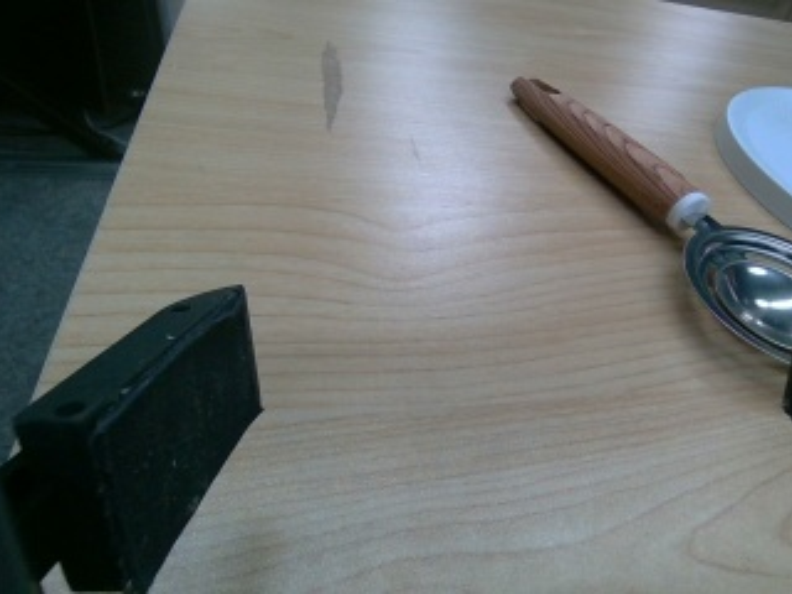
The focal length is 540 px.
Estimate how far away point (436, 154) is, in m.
0.23
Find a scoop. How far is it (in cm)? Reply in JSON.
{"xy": [756, 273], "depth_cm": 19.1}
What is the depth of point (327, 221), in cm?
18.4
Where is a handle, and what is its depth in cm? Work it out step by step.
Position in the image: (644, 179)
Edges: (593, 167), (623, 131)
Apparent size = √((623 − 593)² + (167 − 131)²) = 47 px
Physical size ≈ 2.0 cm
Distance from the camera = focal length × physical size ÷ apparent size = 540 × 2.0 ÷ 47 = 23.0 cm
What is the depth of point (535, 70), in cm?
31.5
